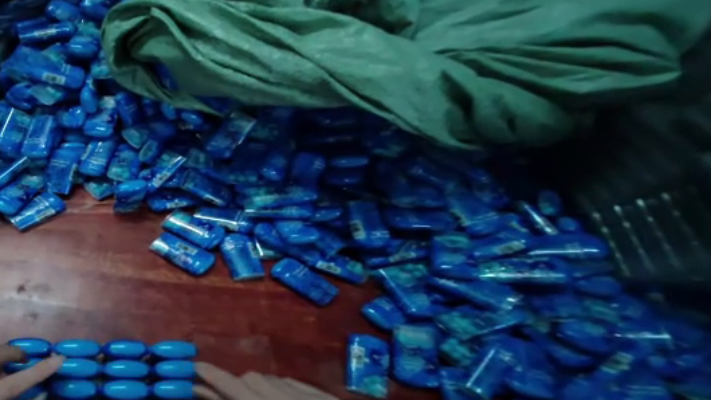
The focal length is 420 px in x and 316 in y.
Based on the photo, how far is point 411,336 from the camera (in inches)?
20.15

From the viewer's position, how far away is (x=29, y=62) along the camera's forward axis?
0.374m

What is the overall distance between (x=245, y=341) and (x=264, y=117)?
0.325 meters

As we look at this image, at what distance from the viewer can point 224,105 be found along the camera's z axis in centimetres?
47.6

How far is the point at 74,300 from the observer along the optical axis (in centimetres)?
36.5

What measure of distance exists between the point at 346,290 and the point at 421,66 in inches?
12.04

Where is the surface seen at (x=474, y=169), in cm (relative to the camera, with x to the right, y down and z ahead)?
(11.1, -4.4, 60.5)

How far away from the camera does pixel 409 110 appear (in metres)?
0.408

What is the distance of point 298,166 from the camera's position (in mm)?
529

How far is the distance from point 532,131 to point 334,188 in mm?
175

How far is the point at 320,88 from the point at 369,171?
7.58 inches

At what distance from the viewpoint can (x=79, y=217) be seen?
425mm

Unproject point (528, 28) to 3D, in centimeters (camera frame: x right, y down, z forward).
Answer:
(13.1, -20.0, 51.8)

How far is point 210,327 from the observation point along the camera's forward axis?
42.6 centimetres

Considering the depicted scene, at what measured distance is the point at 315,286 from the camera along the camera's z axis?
0.505 metres

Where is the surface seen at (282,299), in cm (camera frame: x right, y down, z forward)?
(-6.5, 14.2, 48.9)
